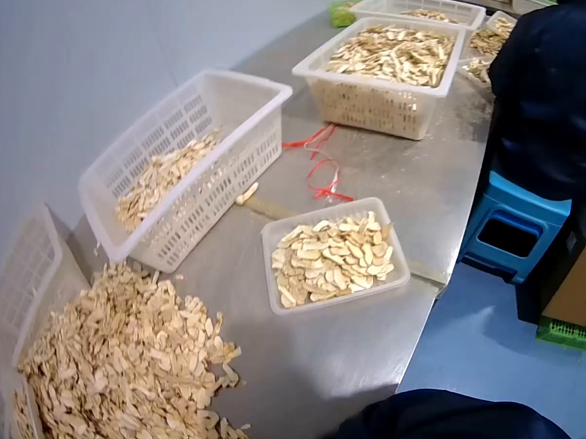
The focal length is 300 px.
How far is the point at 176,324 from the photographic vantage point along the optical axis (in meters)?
0.57

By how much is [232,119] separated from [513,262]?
4.087ft

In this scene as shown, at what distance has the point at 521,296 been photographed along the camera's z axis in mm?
1027

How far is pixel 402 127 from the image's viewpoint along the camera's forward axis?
0.71 metres

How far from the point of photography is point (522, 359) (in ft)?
2.95

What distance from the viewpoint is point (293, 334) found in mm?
535

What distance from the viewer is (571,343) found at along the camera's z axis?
32.08 inches

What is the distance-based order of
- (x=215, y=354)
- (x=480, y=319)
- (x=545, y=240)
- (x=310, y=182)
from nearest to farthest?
(x=215, y=354) < (x=310, y=182) < (x=545, y=240) < (x=480, y=319)

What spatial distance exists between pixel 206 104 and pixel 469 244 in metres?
1.17

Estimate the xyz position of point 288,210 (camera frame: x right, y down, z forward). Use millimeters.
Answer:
(-10, -20, 684)

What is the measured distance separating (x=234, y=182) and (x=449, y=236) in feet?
1.65

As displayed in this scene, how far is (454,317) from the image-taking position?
3.653 ft

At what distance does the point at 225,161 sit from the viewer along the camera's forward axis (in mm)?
625

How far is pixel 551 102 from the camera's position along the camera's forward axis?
21.08 inches

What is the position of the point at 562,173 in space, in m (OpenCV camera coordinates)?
(0.828, -0.133, 0.629)

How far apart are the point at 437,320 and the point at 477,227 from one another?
1.473ft

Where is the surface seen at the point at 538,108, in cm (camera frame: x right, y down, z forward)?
(67.9, -31.7, 58.0)

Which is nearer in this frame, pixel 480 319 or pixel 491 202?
pixel 491 202

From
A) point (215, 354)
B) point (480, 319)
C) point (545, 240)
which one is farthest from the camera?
point (480, 319)

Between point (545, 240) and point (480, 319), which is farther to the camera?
point (480, 319)

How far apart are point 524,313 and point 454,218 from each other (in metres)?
0.92

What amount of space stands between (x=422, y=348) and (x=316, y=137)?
94.3cm

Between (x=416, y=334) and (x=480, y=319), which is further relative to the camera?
(x=480, y=319)
